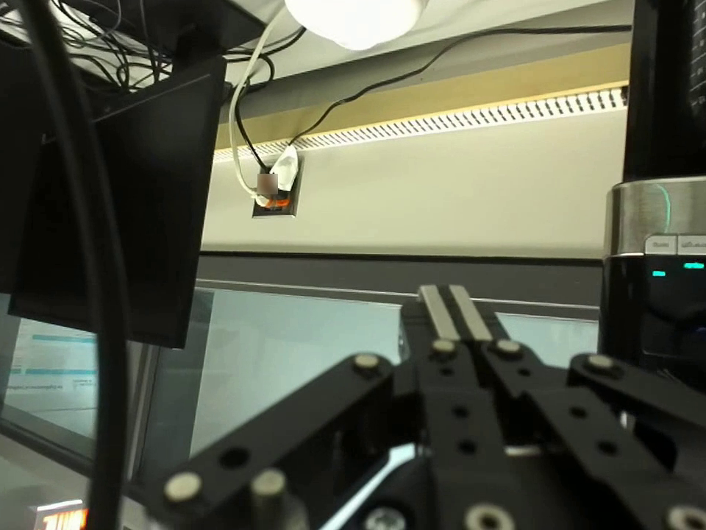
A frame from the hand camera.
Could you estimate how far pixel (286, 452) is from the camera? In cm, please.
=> 9.3cm.
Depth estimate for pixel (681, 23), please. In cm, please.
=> 36.9cm.
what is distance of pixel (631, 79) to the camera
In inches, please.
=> 15.5in.
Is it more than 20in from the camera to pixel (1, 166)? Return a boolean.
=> True
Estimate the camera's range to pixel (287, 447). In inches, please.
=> 3.7in.
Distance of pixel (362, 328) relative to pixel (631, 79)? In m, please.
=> 0.710m.
